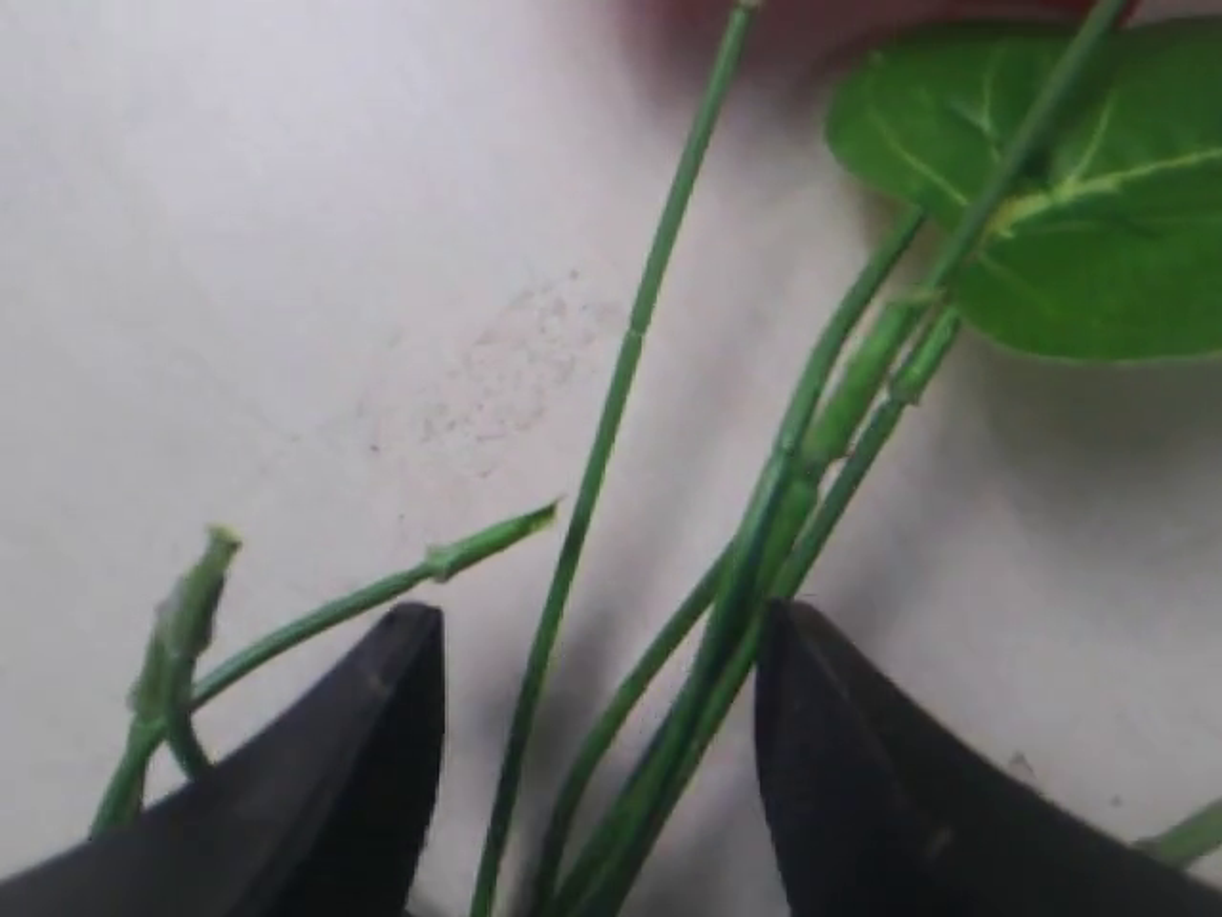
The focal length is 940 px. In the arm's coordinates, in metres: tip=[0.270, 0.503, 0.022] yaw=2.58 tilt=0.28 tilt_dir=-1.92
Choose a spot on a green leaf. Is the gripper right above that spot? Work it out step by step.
Green leaf: at (1041, 191)
Spot straight below the gripper: (611, 605)
Offset right in the picture ≈ 0.050 m
Offset up in the picture ≈ 0.060 m
Picture right, in the arm's axes = (cos(yaw), sin(yaw)) = (cos(2.58), sin(2.58)) = (-0.846, 0.533)
Picture up, in the arm's axes = (-sin(yaw), cos(yaw)) = (-0.533, -0.846)
Move = offset right × picture right + offset up × picture up = 0.050 × (-0.846, 0.533) + 0.060 × (-0.533, -0.846) = (-0.074, -0.024) m
Target = tip + move = (0.270, 0.503) + (-0.074, -0.024) = (0.196, 0.479) m
Length of the move = √((-0.074)² + (-0.024)²) = 0.078 m
Lined up (within 0.02 m)? 0.078 ≥ 0.02, so no
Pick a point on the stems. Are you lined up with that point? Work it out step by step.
Stems: at (766, 553)
Spot straight below the gripper: (611, 605)
Offset right in the picture ≈ 0.023 m
Offset up in the picture ≈ 0.010 m
Picture right, in the arm's axes = (cos(yaw), sin(yaw)) = (cos(2.58), sin(2.58)) = (-0.846, 0.533)
Picture up, in the arm's axes = (-sin(yaw), cos(yaw)) = (-0.533, -0.846)
Move = offset right × picture right + offset up × picture up = 0.023 × (-0.846, 0.533) + 0.010 × (-0.533, -0.846) = (-0.025, 0.004) m
Target = tip + move = (0.270, 0.503) + (-0.025, 0.004) = (0.245, 0.507) m
Length of the move = √((-0.025)² + 0.004²) = 0.025 m
Lined up (within 0.02 m)? 0.025 ≥ 0.02, so no
